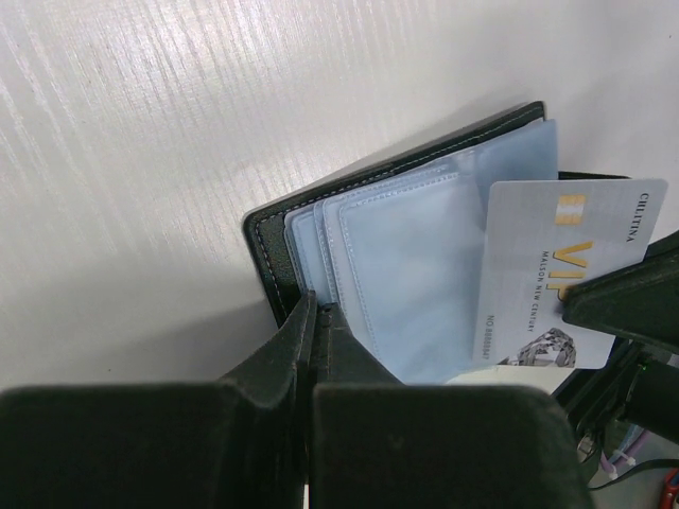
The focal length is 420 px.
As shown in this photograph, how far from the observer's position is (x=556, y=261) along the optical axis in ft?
0.492

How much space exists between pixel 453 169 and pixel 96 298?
12.7 cm

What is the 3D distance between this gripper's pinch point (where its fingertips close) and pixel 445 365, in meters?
0.063

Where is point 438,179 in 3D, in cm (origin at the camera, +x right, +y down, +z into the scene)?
(3.6, -3.0, 15.5)

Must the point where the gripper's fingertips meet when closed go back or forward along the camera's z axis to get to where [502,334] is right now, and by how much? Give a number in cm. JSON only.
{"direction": "forward", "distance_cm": 2.2}

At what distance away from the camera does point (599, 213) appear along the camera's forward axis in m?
0.137

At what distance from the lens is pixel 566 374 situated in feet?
1.019

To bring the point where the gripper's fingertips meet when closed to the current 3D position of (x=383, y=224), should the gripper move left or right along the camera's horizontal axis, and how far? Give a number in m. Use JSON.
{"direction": "right", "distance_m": 0.021}

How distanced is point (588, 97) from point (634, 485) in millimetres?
516

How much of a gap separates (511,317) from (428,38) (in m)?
0.114

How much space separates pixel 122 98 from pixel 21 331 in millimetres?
65

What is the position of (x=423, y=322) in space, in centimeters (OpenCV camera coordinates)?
(3.3, 2.5, 16.7)

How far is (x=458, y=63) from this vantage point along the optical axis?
0.171m

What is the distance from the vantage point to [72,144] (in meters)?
0.101

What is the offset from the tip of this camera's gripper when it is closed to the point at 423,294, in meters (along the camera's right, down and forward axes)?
(0.038, -0.005, 0.014)

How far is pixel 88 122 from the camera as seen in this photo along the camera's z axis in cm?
10.2

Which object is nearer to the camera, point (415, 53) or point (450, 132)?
point (415, 53)

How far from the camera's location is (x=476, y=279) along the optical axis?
0.173 meters

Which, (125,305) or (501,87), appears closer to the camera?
(125,305)

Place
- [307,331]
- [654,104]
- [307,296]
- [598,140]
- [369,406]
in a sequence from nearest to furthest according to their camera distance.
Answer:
1. [369,406]
2. [307,331]
3. [307,296]
4. [598,140]
5. [654,104]

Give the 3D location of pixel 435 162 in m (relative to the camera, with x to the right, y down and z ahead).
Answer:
(0.036, -0.037, 0.160)

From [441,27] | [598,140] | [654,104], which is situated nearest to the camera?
[441,27]

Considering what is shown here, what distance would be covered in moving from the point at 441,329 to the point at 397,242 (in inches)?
1.78

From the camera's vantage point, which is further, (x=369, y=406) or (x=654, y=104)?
(x=654, y=104)

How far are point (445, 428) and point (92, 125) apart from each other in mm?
110

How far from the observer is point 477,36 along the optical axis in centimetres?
17.3

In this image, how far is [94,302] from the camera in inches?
4.42
